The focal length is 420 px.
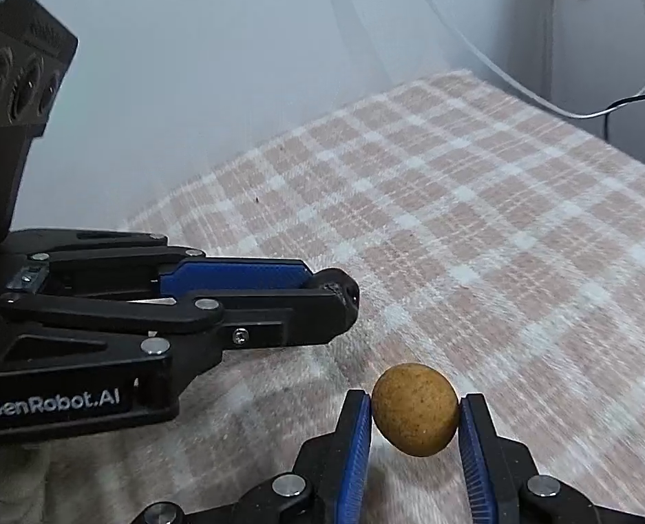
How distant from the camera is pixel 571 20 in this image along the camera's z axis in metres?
0.354

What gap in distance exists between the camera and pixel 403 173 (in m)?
0.262

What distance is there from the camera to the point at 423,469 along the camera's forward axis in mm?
136

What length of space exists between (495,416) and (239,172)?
25.0 cm

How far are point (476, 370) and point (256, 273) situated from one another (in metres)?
0.095

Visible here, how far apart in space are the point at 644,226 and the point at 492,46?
0.295 m

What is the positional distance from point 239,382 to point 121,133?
0.730 ft

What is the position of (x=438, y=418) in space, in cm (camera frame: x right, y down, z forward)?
(3.0, 4.2, 10.5)

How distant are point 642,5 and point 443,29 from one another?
0.664 ft

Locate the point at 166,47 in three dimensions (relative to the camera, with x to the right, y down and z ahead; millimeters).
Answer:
(-122, -157, 271)

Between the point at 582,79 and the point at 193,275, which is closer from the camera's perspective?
the point at 193,275

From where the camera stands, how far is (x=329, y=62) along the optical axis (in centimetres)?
33.4

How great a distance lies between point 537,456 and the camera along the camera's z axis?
4.92 inches

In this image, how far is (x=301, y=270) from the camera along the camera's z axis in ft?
0.550

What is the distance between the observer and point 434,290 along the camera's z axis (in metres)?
0.191

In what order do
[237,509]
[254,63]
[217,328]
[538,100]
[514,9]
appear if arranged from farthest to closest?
[538,100], [514,9], [254,63], [217,328], [237,509]

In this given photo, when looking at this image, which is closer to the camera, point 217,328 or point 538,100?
point 217,328

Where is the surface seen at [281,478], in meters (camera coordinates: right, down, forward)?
(-0.010, 0.044, 0.080)

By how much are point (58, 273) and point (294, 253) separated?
12.9 cm

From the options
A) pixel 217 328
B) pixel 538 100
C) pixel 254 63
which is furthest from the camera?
pixel 538 100

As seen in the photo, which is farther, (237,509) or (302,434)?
(302,434)

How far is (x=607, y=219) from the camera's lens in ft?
0.624

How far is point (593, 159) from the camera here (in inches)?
8.98
